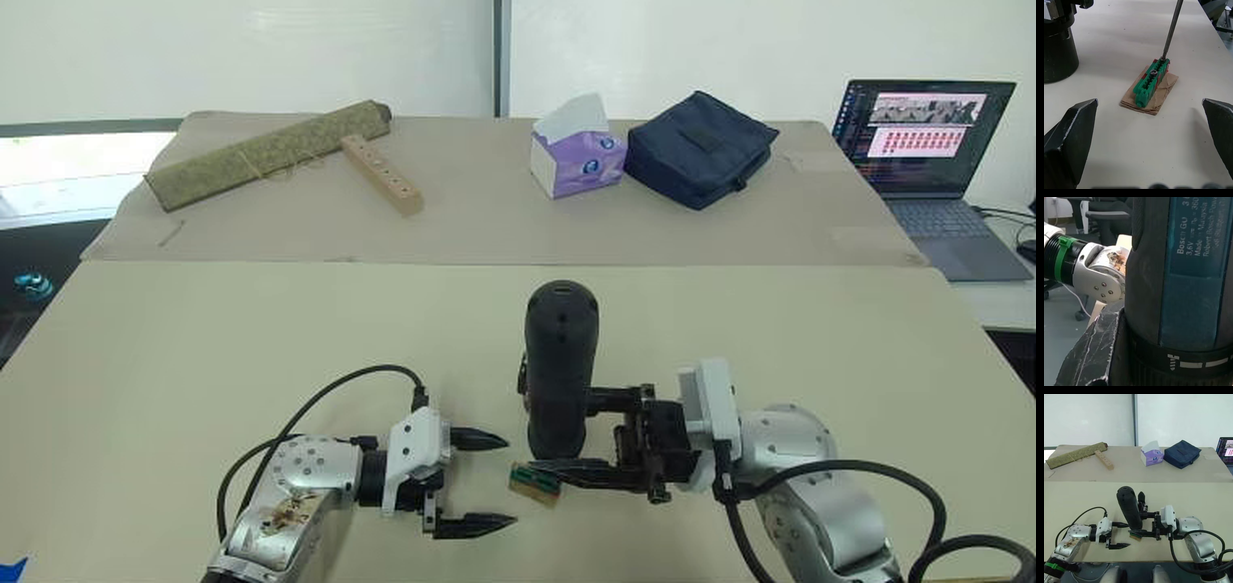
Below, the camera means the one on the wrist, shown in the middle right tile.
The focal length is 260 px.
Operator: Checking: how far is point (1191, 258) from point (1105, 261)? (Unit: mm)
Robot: 228
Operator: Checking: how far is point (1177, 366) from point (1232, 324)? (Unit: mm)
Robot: 19
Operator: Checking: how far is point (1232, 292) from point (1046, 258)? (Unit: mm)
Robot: 269
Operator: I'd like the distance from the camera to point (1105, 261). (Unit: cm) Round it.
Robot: 28
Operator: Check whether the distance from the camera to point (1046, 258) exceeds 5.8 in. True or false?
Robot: true
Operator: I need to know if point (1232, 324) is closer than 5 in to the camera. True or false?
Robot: true
